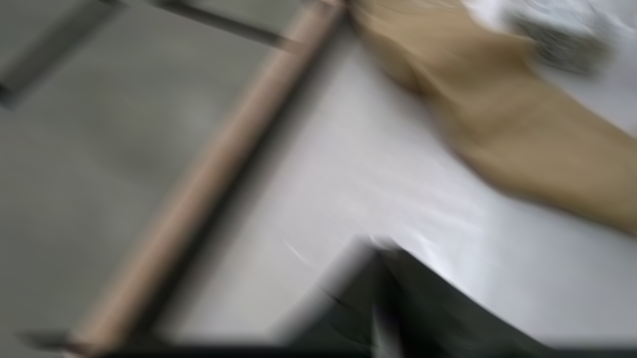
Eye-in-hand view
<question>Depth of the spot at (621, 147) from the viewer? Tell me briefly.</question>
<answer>Roughly 12 inches from the viewpoint.</answer>
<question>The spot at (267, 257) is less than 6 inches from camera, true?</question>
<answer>No</answer>
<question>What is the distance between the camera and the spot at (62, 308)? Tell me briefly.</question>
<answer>42 inches, roughly.</answer>
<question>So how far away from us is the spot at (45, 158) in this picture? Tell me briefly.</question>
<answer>It's about 52 inches away.</answer>
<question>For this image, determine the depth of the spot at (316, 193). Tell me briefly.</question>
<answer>It's roughly 12 inches from the lens.</answer>
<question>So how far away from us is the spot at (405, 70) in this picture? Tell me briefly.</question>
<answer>It's about 13 inches away.</answer>
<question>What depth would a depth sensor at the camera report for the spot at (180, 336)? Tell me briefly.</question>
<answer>Looks like 10 inches.</answer>
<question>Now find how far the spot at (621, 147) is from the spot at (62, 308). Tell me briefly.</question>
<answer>Close to 49 inches.</answer>
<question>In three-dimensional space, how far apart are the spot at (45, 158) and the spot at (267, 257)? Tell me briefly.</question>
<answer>The distance is about 52 inches.</answer>
